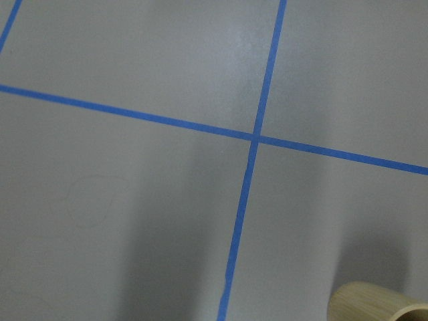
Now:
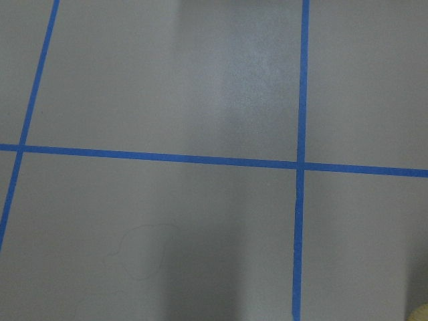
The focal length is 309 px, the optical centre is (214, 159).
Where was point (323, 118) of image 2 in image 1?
[285, 96]
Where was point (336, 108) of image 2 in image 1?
[298, 87]
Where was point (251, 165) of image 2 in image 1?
[209, 131]
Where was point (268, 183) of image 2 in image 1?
[222, 150]
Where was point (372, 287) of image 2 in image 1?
[305, 261]
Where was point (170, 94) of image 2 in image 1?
[140, 52]
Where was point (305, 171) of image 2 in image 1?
[259, 144]
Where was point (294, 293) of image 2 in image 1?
[230, 257]
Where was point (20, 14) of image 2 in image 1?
out of view
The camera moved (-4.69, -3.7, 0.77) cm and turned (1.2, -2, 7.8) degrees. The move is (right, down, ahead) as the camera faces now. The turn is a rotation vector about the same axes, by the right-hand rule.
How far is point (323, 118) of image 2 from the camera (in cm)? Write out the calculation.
In image 1: (285, 96)
Lens distortion: small
Corrected for the turn = (285, 96) rotated by (-1.2, 2, -7.8) degrees = (287, 92)
Shift in x = 287 − 323 = -36 px
Pixels from centre = 287 − 214 = 73 px
Depth = (focal length × move right − pixels from centre × move ahead) ÷ shift = (309 × (-4.69) − 73 × 0.77) ÷ (-36) = (-1449.21 − 56.21) ÷ (-36) = -1505.42 ÷ (-36) = 41.8 cm
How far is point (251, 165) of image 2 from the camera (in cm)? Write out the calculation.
In image 1: (209, 131)
Lens distortion: small
Corrected for the turn = (209, 131) rotated by (-1.2, 2, -7.8) degrees = (216, 138)
Shift in x = 216 − 251 = -35 px
Pixels from centre = 216 − 214 = 2 px
Depth = (focal length × move right − pixels from centre × move ahead) ÷ shift = (309 × (-4.69) − 2 × 0.77) ÷ (-35) = (-1449.21 − 1.54) ÷ (-35) = -1450.75 ÷ (-35) = 41.5 cm
